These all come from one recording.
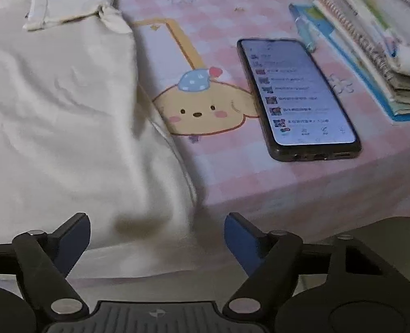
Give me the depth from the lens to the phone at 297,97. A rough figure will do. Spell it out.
two hundred forty millimetres
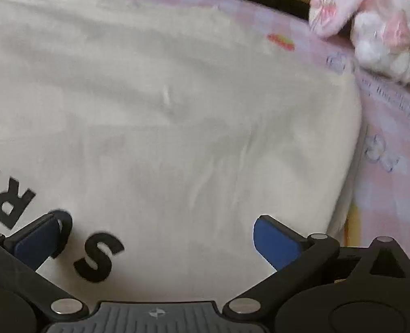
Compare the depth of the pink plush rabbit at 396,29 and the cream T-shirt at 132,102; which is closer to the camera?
the cream T-shirt
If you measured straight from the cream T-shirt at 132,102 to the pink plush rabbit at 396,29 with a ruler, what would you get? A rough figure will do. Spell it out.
three hundred twenty-one millimetres
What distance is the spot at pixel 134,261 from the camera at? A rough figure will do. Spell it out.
one hundred forty-five millimetres
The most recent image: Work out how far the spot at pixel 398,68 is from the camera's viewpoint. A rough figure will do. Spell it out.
three hundred four millimetres
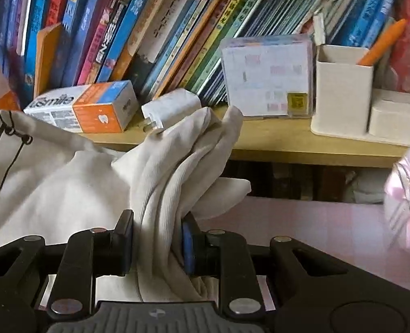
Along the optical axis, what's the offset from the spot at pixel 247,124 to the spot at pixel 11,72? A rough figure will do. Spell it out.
sixty-six millimetres
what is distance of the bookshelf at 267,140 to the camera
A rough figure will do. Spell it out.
two hundred seventy-nine millimetres
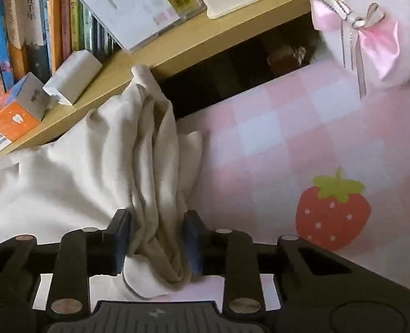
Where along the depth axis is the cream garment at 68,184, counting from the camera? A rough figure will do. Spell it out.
one hundred ninety millimetres
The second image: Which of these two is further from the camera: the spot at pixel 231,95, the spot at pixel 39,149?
the spot at pixel 231,95
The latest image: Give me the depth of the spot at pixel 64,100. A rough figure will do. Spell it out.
two hundred fifty-six millimetres
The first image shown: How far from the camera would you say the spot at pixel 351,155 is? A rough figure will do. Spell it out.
two hundred twelve millimetres
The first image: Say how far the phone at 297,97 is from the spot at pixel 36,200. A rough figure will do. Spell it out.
two hundred fifteen millimetres
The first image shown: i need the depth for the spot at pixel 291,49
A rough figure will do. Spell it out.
two hundred ninety millimetres
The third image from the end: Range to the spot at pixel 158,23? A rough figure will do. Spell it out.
two hundred eighty-seven millimetres
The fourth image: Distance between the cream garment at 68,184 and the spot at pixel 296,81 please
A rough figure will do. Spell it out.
one hundred sixty-eight millimetres
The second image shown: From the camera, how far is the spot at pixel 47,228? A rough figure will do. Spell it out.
one hundred seven millimetres
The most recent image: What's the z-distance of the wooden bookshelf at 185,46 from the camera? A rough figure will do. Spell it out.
two hundred thirteen millimetres
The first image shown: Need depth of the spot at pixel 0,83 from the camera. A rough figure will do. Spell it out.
two hundred seventy-four millimetres
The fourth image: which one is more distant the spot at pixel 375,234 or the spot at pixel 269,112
the spot at pixel 269,112
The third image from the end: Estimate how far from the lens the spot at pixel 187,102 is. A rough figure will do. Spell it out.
two hundred twenty-three millimetres
